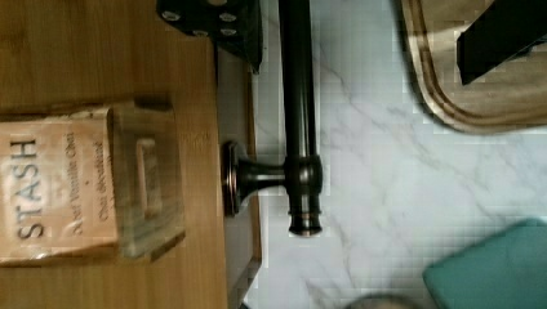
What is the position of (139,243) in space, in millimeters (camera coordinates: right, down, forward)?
(-64, 43, 184)

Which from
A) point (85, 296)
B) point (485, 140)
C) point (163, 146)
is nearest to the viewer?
point (163, 146)

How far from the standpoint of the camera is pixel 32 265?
0.640 ft

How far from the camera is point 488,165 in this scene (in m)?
0.341

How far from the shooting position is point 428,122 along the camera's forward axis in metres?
0.345

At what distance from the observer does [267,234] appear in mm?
365

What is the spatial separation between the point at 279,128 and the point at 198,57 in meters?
0.139

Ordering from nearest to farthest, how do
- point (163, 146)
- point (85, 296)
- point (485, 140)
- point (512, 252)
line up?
1. point (163, 146)
2. point (85, 296)
3. point (512, 252)
4. point (485, 140)

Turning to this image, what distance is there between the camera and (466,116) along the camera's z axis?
328mm

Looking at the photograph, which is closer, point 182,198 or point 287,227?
point 182,198

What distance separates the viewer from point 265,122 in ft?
1.181

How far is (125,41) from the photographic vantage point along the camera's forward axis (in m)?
0.239

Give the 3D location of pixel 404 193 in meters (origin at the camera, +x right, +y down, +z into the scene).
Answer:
(0.110, 0.038, 0.351)

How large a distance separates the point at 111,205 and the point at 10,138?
0.056 meters

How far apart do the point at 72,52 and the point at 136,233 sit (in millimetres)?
130

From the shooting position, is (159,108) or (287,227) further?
(287,227)

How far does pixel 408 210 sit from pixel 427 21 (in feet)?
0.527

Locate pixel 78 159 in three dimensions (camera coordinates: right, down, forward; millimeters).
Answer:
(-101, 4, 200)

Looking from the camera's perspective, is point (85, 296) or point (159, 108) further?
point (85, 296)

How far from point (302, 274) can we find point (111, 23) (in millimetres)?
258

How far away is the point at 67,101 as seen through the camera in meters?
0.244

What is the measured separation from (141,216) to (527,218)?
31.6cm

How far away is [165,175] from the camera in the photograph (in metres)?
0.218
